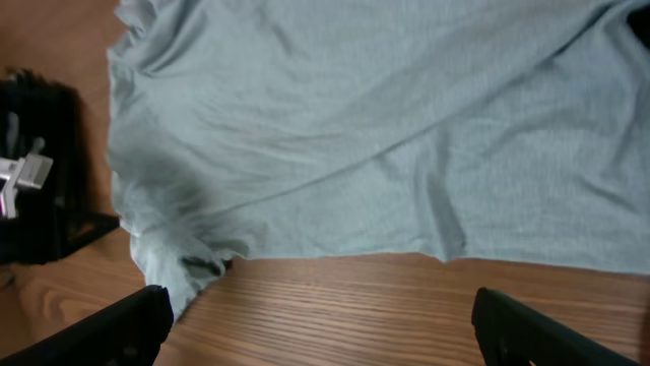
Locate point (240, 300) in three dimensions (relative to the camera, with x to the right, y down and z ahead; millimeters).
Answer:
(-106, 153, 426)

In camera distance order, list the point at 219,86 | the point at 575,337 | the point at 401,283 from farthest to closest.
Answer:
1. the point at 219,86
2. the point at 401,283
3. the point at 575,337

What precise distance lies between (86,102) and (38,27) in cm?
15.4

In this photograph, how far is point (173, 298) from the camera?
0.49 m

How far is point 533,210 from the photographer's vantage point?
0.25m

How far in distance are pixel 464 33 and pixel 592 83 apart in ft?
0.30

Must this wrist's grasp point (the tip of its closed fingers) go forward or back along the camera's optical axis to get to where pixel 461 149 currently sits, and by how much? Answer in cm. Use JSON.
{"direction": "forward", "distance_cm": 17.1}

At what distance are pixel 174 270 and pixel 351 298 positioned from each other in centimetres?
28.0

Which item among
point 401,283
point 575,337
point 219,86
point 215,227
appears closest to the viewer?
point 575,337

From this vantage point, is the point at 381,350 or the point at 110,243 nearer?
the point at 381,350

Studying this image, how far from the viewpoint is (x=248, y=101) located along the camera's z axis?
355 millimetres

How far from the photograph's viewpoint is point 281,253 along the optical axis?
0.38 m

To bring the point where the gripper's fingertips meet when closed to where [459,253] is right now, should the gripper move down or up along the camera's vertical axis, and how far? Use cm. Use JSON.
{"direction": "down", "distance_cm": 2.7}

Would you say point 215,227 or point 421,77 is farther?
point 215,227

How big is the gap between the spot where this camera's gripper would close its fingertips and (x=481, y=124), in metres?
0.22

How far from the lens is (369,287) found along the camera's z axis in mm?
332

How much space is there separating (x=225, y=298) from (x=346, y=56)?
13.36 inches

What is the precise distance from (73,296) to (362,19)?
0.75 metres

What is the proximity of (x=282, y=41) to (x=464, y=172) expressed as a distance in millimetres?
209

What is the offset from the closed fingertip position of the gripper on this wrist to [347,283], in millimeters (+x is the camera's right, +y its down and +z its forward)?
(27, 71, 249)

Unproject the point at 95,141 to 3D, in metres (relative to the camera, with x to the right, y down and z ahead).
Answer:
(-0.351, -0.062, 0.507)

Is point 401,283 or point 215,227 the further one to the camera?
point 215,227

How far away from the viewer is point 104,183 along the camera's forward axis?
1.707 feet

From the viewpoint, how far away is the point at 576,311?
25.1 centimetres

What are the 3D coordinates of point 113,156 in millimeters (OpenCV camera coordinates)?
(-315, -39, 493)

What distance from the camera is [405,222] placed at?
11.81 inches

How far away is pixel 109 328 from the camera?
0.07 meters
